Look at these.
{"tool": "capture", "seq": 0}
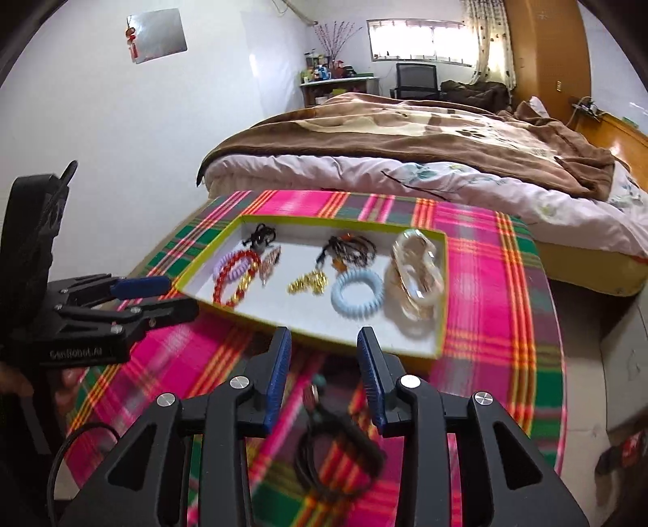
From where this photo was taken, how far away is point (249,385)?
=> 73 mm.
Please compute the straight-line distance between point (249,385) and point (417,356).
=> 129 mm.
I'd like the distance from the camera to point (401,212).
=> 346 mm.
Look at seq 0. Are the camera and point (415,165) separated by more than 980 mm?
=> No.
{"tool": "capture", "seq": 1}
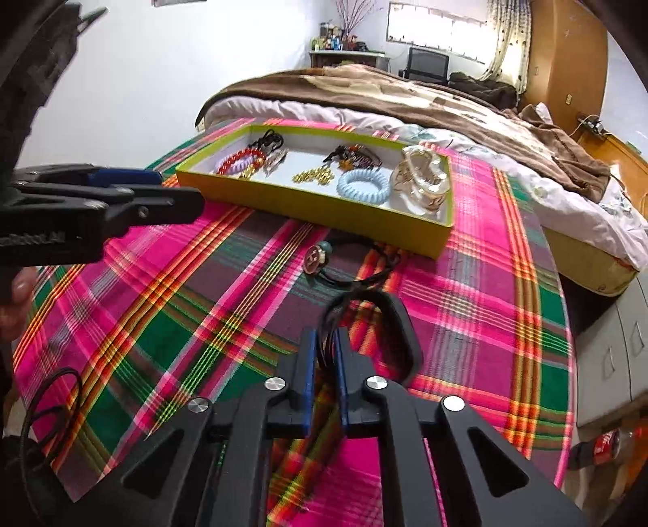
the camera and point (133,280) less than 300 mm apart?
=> Yes.
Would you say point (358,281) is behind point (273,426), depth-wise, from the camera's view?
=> Yes.
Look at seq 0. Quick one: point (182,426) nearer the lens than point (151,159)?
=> Yes.
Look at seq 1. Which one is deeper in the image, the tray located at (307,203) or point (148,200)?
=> The tray located at (307,203).
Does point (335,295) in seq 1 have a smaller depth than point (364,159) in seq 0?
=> Yes.
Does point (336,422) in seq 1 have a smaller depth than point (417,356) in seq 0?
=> Yes.
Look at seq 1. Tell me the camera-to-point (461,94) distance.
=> 1283 mm.
